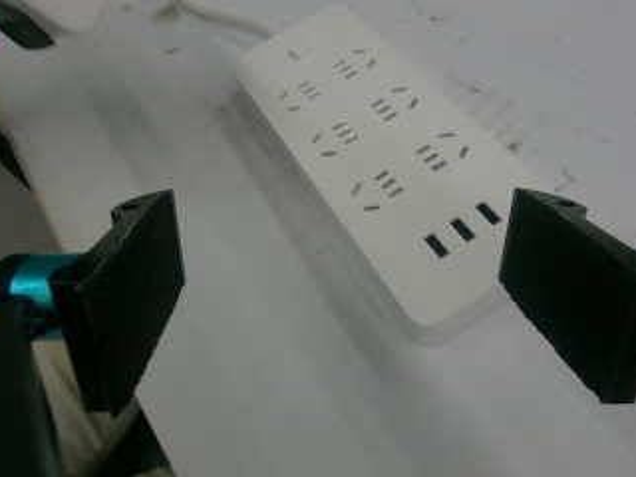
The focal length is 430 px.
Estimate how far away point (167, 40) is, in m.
0.365
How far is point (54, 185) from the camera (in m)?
0.313
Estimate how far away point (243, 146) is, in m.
0.288
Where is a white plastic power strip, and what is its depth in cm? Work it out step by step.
Location: (412, 173)
Edge pixels: (329, 207), (463, 114)
Span in the image = sqrt((463 - 329)^2 + (207 - 114)^2) = 163 px
Physical span: about 8.5 cm
Distance = focal length * physical span / span in the image = 430 * 8.5 / 163 = 22.4 cm
